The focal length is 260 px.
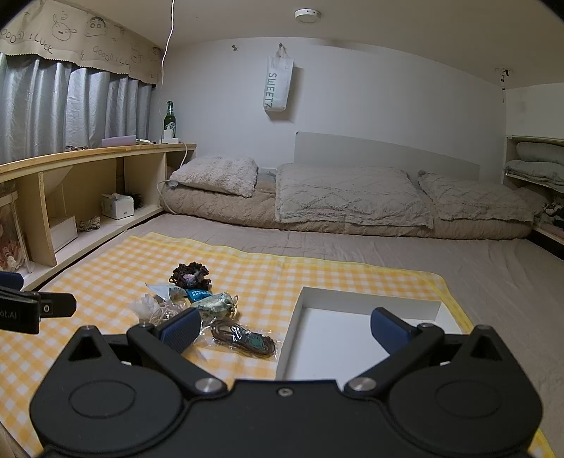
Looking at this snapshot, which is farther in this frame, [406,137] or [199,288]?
[406,137]

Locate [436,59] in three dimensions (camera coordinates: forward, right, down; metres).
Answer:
(1.044, 0.847, -1.066)

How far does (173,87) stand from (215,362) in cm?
149.9

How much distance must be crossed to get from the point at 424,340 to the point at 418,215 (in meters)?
1.109

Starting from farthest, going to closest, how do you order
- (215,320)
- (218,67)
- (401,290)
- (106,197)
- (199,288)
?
(218,67) → (106,197) → (401,290) → (199,288) → (215,320)

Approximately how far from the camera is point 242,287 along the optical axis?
2.046ft

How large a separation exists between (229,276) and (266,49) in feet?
4.045

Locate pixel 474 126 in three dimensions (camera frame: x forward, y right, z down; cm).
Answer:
(119.0, 113.9, -72.7)

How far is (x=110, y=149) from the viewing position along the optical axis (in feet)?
2.148

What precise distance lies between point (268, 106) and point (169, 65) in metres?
0.720

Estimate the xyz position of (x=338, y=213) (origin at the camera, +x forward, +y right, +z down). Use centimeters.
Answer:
(105.0, 20.1, -12.8)

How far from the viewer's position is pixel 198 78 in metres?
1.207

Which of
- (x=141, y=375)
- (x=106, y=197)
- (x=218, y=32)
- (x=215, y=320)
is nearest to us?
(x=141, y=375)

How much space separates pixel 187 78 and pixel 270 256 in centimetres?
119.7

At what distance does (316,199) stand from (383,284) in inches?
20.39

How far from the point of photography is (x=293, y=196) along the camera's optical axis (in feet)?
3.523

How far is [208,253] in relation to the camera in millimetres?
767

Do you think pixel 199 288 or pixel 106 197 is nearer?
pixel 199 288

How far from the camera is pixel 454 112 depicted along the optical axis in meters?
1.177

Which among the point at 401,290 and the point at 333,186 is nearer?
the point at 401,290

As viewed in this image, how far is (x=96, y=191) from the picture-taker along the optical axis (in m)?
0.886

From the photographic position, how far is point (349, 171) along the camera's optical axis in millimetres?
1220

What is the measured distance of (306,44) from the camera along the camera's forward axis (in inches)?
43.75
